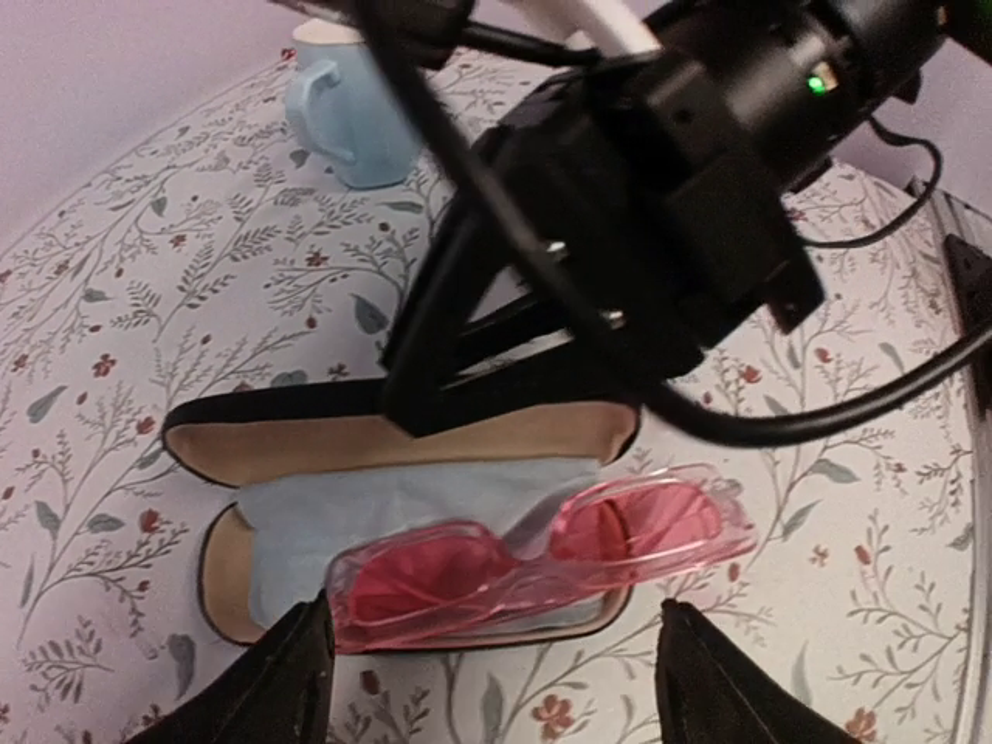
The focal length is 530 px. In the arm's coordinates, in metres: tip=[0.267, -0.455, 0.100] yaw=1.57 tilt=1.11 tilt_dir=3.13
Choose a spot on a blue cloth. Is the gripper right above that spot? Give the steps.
Blue cloth: at (403, 504)
Where the gripper would land: (485, 673)
Error right in the image ≈ -0.030 m
Error up in the image ≈ 0.058 m
Image right, in the arm's axes = (cos(yaw), sin(yaw)) = (cos(1.57), sin(1.57)) = (0.001, 1.000)
Image up, in the arm's axes = (-sin(yaw), cos(yaw)) = (-1.000, 0.001)
Move = error right * image right + error up * image up = -0.030 * (0.001, 1.000) + 0.058 * (-1.000, 0.001) = (-0.058, -0.030) m
Goal = tip + move = (0.267, -0.455) + (-0.058, -0.030) = (0.209, -0.485) m
Distance to move = sqrt((-0.058)^2 + (-0.030)^2) = 0.065 m
Lined up (within 0.02 m)? 0.065 >= 0.02, so no
